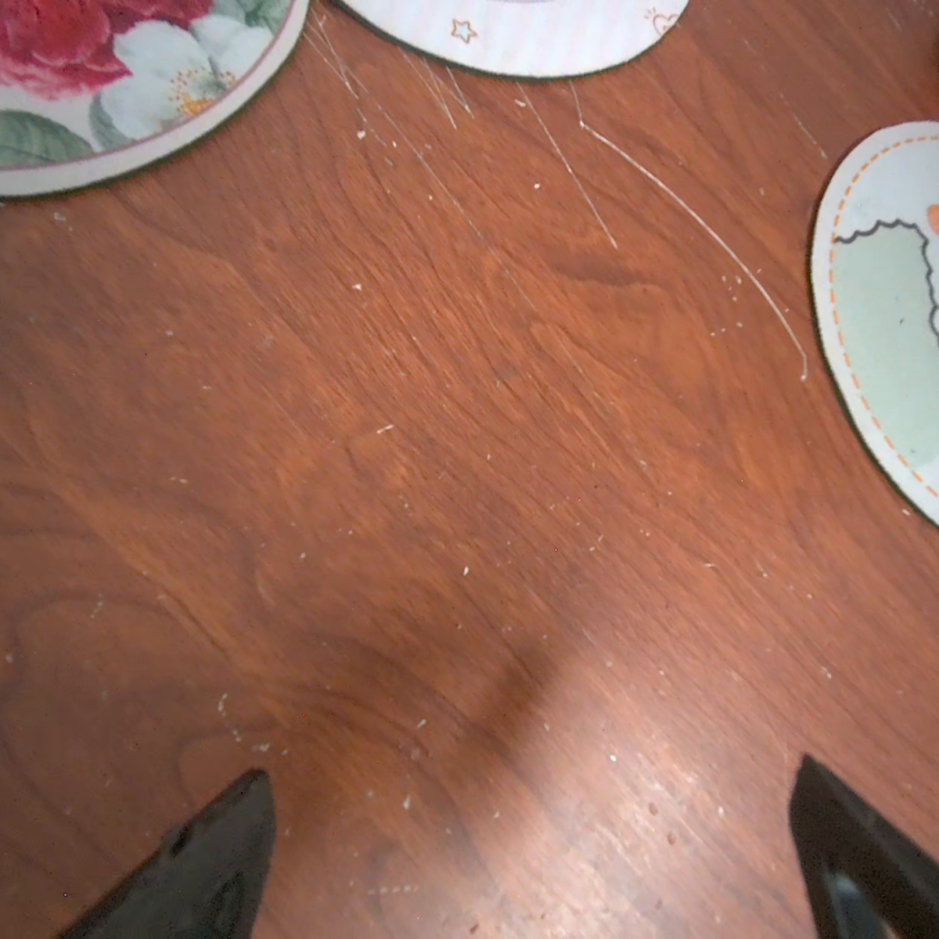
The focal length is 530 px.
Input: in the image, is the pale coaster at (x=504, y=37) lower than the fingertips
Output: no
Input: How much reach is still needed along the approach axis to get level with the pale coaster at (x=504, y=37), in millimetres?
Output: 161 millimetres
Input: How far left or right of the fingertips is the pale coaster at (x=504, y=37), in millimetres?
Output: left by 11 millimetres
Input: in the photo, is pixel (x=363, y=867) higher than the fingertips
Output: no
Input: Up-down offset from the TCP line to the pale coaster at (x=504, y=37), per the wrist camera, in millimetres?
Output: up by 133 millimetres
